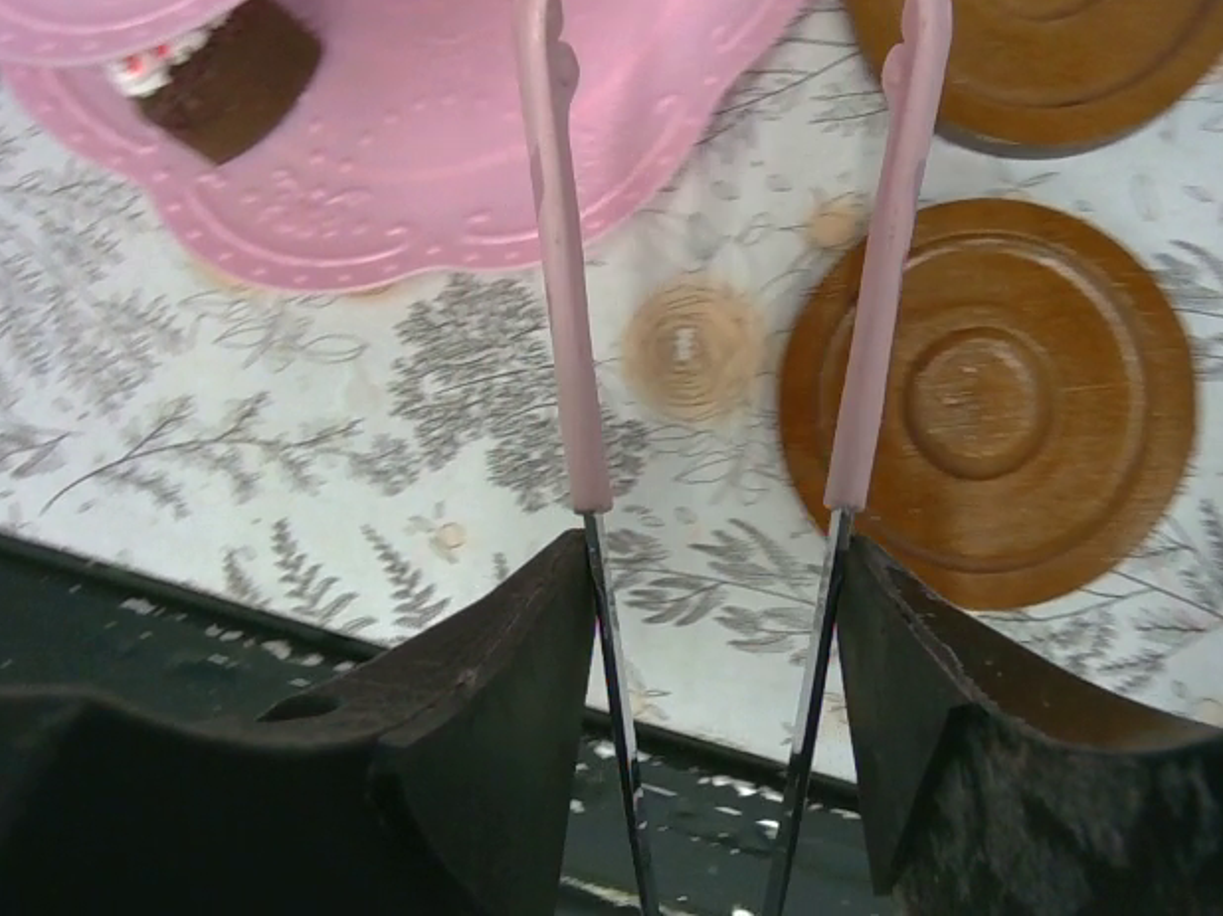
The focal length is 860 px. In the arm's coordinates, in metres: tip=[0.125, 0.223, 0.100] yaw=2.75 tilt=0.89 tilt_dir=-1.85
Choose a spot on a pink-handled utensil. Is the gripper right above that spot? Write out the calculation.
Pink-handled utensil: pixel (913, 70)
Spot straight below the gripper: (768, 516)
Offset right in the picture ≈ 0.036 m
Offset up in the picture ≈ 0.084 m
Picture right, in the arm's axes = (cos(yaw), sin(yaw)) = (cos(2.75), sin(2.75)) = (-0.924, 0.382)
Picture up, in the arm's axes = (-sin(yaw), cos(yaw)) = (-0.382, -0.924)
Move = offset right × picture right + offset up × picture up = 0.036 × (-0.924, 0.382) + 0.084 × (-0.382, -0.924) = (-0.065, -0.064) m
Goal = tip + move = (0.125, 0.223) + (-0.065, -0.064) = (0.060, 0.159) m
Length of the move = √((-0.065)² + (-0.064)²) = 0.091 m
Lined up (within 0.02 m)? 0.091 ≥ 0.02, so no
